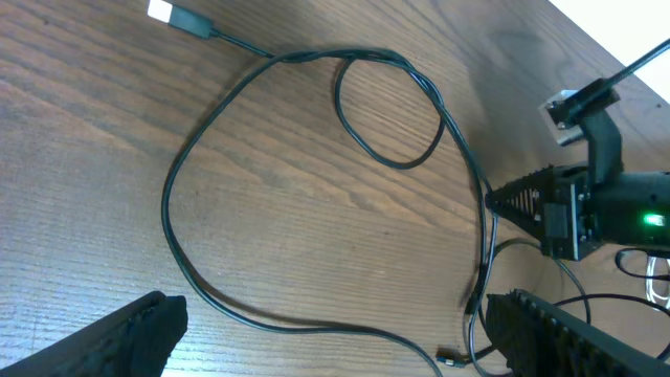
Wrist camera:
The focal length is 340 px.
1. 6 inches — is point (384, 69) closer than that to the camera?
No
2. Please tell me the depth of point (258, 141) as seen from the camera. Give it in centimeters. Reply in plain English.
Point (258, 141) sits 26.6 centimeters from the camera.
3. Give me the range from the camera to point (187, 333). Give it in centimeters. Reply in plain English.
The distance from the camera to point (187, 333) is 23.7 centimeters.
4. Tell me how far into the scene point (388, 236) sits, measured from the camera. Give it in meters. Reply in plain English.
From the lens, point (388, 236) is about 0.324 meters away.
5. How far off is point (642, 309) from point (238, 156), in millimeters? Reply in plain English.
The segment joining point (238, 156) and point (642, 309) has a length of 703 millimeters.
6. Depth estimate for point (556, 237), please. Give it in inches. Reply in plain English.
Point (556, 237) appears at a camera distance of 10.2 inches.
